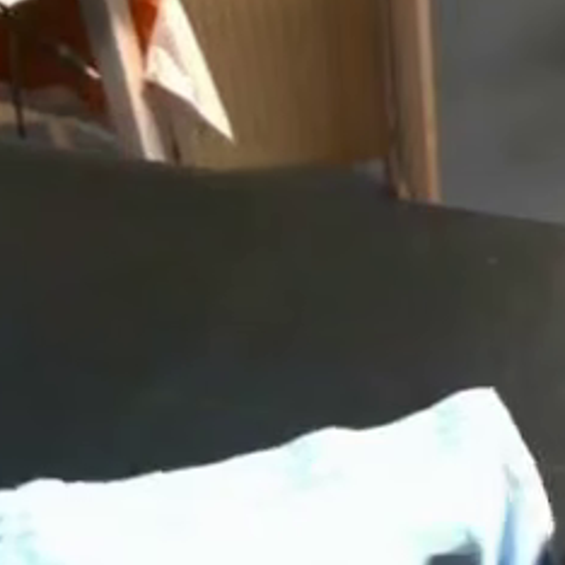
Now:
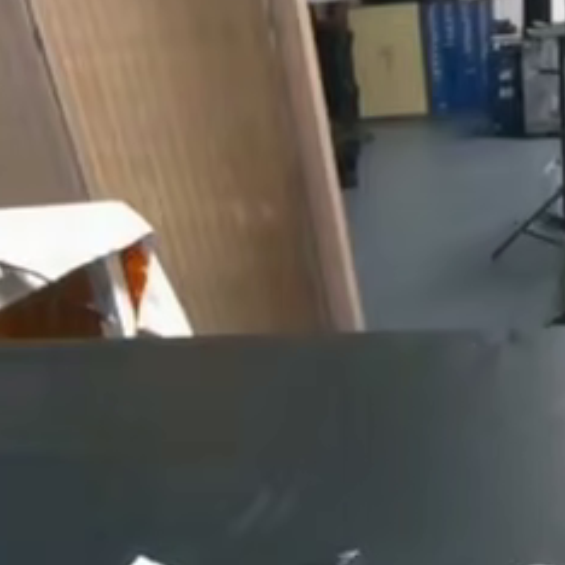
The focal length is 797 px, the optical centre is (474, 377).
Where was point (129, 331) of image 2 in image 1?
[134, 84]
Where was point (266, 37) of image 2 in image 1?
out of view
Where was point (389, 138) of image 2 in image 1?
out of view
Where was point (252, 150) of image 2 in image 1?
out of view
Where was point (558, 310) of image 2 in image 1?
out of view
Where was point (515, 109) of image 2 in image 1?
out of view
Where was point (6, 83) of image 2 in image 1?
out of view
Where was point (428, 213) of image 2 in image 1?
out of view
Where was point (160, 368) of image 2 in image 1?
[65, 224]
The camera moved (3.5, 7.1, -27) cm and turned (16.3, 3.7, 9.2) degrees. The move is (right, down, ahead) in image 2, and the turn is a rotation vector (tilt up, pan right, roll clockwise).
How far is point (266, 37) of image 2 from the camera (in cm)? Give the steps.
Match in image 1: out of view, so can't triangulate
Depth ≈ 182.6 cm
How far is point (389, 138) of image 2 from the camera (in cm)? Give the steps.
Match in image 1: out of view, so can't triangulate
Depth ≈ 639.3 cm
